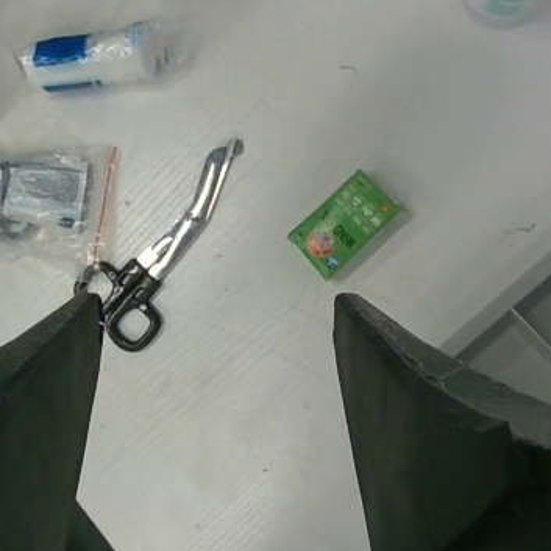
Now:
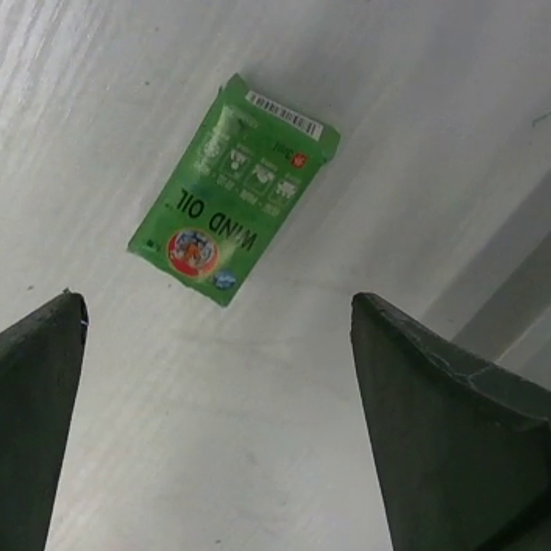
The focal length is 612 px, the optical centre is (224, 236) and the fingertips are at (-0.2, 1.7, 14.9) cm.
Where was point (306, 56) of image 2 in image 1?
[398, 172]
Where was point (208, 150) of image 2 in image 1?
[343, 194]
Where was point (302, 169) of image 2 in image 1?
[386, 213]
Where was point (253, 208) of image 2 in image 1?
[357, 226]
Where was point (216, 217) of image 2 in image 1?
[338, 227]
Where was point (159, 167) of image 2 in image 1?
[312, 208]
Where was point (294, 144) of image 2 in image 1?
[385, 200]
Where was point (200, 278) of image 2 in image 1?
[320, 257]
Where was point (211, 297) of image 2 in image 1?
[320, 272]
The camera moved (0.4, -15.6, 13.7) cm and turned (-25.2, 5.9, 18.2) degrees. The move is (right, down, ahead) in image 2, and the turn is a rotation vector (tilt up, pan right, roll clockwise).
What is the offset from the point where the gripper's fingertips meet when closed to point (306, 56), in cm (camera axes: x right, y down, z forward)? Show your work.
Same point in image 1: (398, 172)
Lens distortion: small
With the camera's turn undone = (398, 172) rotated by (25.2, -5.9, -18.2) degrees = (276, -177)
Disparity in y = -177 - 56 = -233 px
Pixels from centre = -177 - 236 = -413 px
Depth = (focal length * move down - pixels from centre * move ahead) / disparity = (612 * (-15.6) - (-413) * 13.7) / (-233) = (-9547.2 - (-5658.1)) / (-233) = -3889.1 / (-233) = 16.7 cm
Right of the camera = (x - centre x) * depth / focal length = (306 - 224) * 16.7 / 612 = 2.2 cm
Down from the camera = (y - centre y) * depth / focal length = (56 - 236) * 16.7 / 612 = -4.9 cm
From the fingertips = (right, down, depth) - fingertips = (2.2, -4.9, 16.7) - (-0.2, 1.7, 14.9) = (2.4, -6.6, 1.8) cm
Would the fingertips close on that exact spot? no
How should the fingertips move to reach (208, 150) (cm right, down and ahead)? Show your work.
Same point in image 1: (343, 194)
Lens distortion: small
With the camera's turn undone = (343, 194) rotated by (25.2, -5.9, -18.2) degrees = (223, -130)
Disparity in y = -130 - 150 = -280 px
Pixels from centre = -130 - 236 = -366 px
Depth = (focal length * move down - pixels from centre * move ahead) / disparity = (612 * (-15.6) - (-366) * 13.7) / (-280) = (-9547.2 - (-5014.2)) / (-280) = -4533 / (-280) = 16.2 cm
Right of the camera = (x - centre x) * depth / focal length = (208 - 224) * 16.2 / 612 = -0.4 cm
Down from the camera = (y - centre y) * depth / focal length = (150 - 236) * 16.2 / 612 = -2.3 cm
From the fingertips = (right, down, depth) - fingertips = (-0.4, -2.3, 16.2) - (-0.2, 1.7, 14.9) = (-0.2, -4.0, 1.3) cm
Would the fingertips close on that exact spot? no
